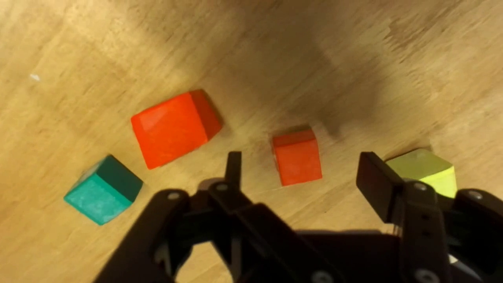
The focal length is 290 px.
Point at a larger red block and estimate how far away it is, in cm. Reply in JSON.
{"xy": [173, 131], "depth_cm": 16.1}
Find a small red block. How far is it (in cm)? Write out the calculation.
Location: (300, 163)
Edges: (291, 131), (303, 182)
Apparent size = sqrt((303 - 291)**2 + (182 - 131)**2) = 52 px
Real size ~ 3.5 cm
Distance = focal length * real size / apparent size = 290 * 3.5 / 52 = 19.5 cm
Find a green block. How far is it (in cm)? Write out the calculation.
Location: (104, 190)
Edges: (85, 174), (124, 209)
Apparent size = sqrt((124 - 85)**2 + (209 - 174)**2) = 52 px
Real size ~ 3.4 cm
Distance = focal length * real size / apparent size = 290 * 3.4 / 52 = 19.0 cm
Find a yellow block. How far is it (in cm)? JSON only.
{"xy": [426, 167], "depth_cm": 18.9}
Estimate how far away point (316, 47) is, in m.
0.171
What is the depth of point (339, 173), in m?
0.216
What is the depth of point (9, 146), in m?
0.199
